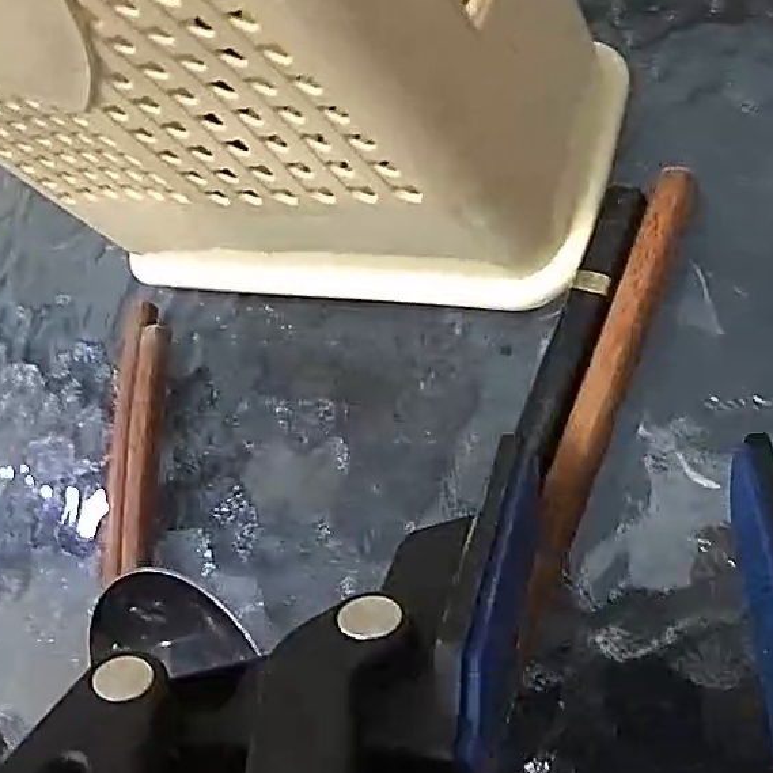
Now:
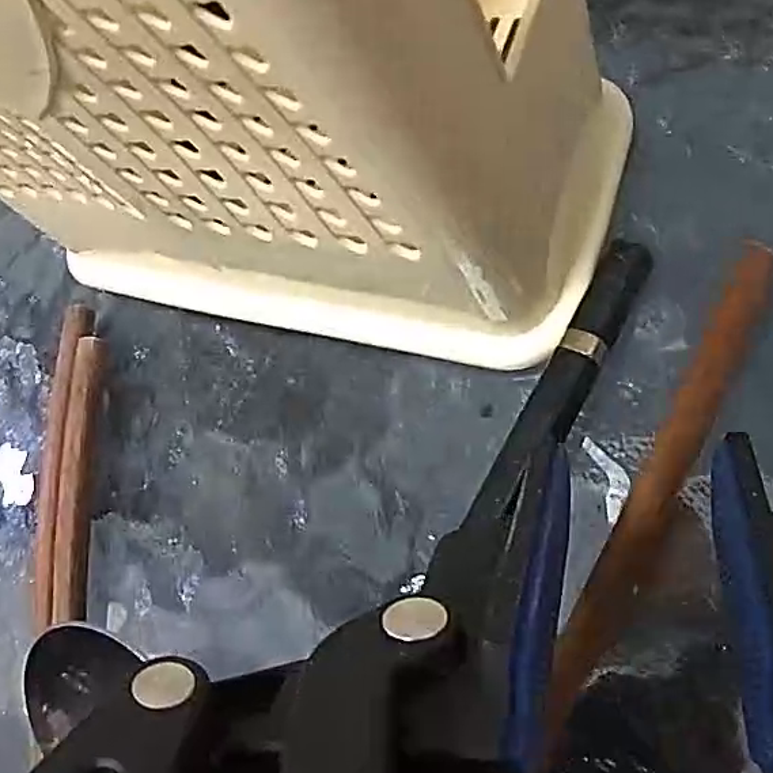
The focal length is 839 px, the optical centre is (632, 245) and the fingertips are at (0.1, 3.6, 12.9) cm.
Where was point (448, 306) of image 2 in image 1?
[462, 256]
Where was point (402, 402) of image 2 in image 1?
[431, 353]
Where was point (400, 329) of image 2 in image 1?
[423, 284]
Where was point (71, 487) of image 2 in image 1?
[137, 463]
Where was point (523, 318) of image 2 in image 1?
[532, 259]
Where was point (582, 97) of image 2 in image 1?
[575, 59]
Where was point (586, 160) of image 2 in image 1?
[584, 116]
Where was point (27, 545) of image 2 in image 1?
[100, 524]
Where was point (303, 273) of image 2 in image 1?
[334, 244]
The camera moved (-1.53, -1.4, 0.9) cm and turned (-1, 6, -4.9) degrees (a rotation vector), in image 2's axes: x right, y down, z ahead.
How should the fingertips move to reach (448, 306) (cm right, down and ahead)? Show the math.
In image 1: (462, 256)
Lens distortion: small
Without the rotation = (462, 256) rotated by (1, -6, 4.9) degrees = (369, 223)
Disparity in y = 223 − 306 = -83 px
Pixels from centre = 223 − 245 = -22 px
Depth = (focal length × move down − pixels from centre × move ahead) / disparity = (839 × (-1.4) − (-22) × 0.9) / (-83) = (-1174.6 − (-19.8)) / (-83) = -1154.8 / (-83) = 13.9 cm
Right of the camera = (x − centre x) × depth / focal length = (448 − 632) × 13.9 / 839 = -3.0 cm
Down from the camera = (y − centre y) × depth / focal length = (306 − 245) × 13.9 / 839 = 1.0 cm
From the fingertips = (right, down, depth) − fingertips = (-3.0, 1.0, 13.9) − (0.1, 3.6, 12.9) = (-3.1, -2.6, 1.0) cm
If I closed now, would that point be between the fingertips? no
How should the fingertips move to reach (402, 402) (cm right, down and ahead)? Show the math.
In image 1: (431, 353)
Lens distortion: small
Without the rotation = (431, 353) rotated by (1, -6, 4.9) degrees = (328, 319)
Disparity in y = 319 − 402 = -83 px
Pixels from centre = 319 − 245 = 74 px
Depth = (focal length × move down − pixels from centre × move ahead) / disparity = (839 × (-1.4) − 74 × 0.9) / (-83) = (-1174.6 − 66.6) / (-83) = -1241.2 / (-83) = 15.0 cm
Right of the camera ≈ -4.2 cm
Down from the camera ≈ 2.9 cm
From the fingertips = (right, down, depth) − fingertips = (-4.2, 2.9, 15.0) − (0.1, 3.6, 12.9) = (-4.3, -0.7, 2.1) cm
If I closed now, would that point be between the fingertips? no
